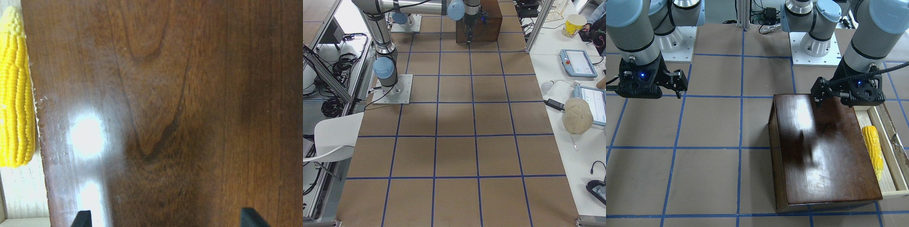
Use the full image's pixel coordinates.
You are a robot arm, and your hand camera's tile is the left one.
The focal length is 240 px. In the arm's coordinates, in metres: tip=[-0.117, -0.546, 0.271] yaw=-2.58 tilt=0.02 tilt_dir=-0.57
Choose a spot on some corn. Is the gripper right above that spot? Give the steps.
Corn: at (9, 92)
Going straight down, the gripper lands at: (159, 182)
Gap right in the image ≈ -0.160 m
Gap up in the image ≈ 0.090 m
Image right, in the arm's axes = (cos(yaw), sin(yaw)) = (cos(-2.58), sin(-2.58)) = (-0.846, -0.533)
Image up, in the arm's axes = (-sin(yaw), cos(yaw)) = (0.533, -0.846)
Move = gap right * image right + gap up * image up = -0.160 * (-0.846, -0.533) + 0.090 * (0.533, -0.846) = (0.183, 0.009) m
Target = tip + move = (-0.117, -0.546) + (0.183, 0.009) = (0.066, -0.537) m
Length of the move = sqrt(0.183^2 + 0.009^2) = 0.183 m
Lined up (within 0.02 m)? 0.183 >= 0.02, so no
